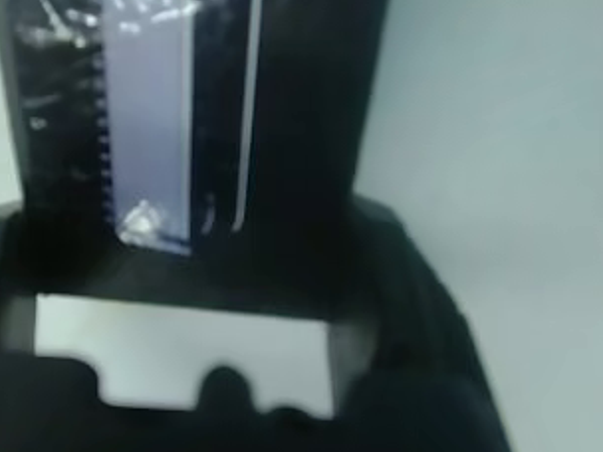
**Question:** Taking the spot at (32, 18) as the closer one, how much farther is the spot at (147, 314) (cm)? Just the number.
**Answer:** 6.7

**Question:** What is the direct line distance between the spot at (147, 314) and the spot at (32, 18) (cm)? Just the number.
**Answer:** 8.5

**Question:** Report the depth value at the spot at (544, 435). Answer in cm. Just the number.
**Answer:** 17.5

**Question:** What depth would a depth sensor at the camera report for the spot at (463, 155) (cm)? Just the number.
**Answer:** 15.3

